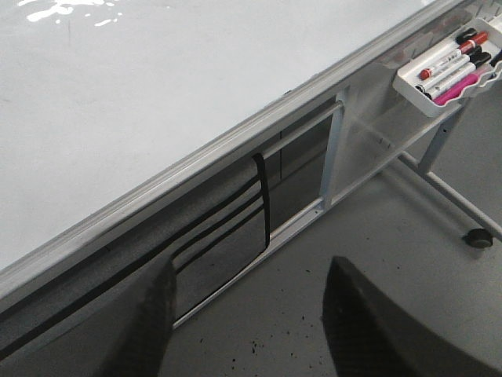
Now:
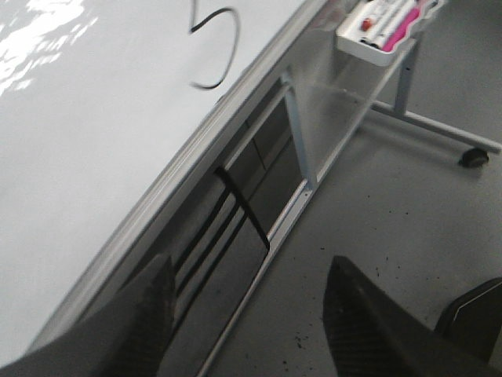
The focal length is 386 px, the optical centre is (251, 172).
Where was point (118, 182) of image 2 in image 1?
[183, 129]
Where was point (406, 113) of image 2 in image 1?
[429, 173]
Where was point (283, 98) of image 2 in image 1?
[331, 115]
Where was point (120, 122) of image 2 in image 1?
[203, 80]
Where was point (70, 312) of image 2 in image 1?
[107, 221]
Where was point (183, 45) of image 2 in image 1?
[275, 35]
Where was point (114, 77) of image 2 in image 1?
[212, 41]
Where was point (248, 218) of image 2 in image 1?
[263, 210]
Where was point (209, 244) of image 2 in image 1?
[223, 218]
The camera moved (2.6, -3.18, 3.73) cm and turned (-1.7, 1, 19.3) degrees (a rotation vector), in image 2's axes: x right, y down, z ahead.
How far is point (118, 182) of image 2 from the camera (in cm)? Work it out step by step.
In image 1: (183, 129)
Lens distortion: small
Without the rotation = (183, 129) rotated by (1.7, -1, -19.3) degrees = (164, 144)
Shift in x = 164 - 118 = 46 px
Pixels from centre = 164 - 251 = -87 px
Depth = (focal length * move right - pixels from centre * move ahead) / shift = (386 * 2.6 - (-87) * 3.73) / 46 = (1003.6 - (-324.51)) / 46 = 1328.11 / 46 = 28.9 cm
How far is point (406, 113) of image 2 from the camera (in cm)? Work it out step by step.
In image 1: (429, 173)
Lens distortion: small
Without the rotation = (429, 173) rotated by (1.7, -1, -19.3) degrees = (410, 104)
Shift in y = 104 - 113 = -9 px, too small to triangulate
Depth: about 115.2 cm
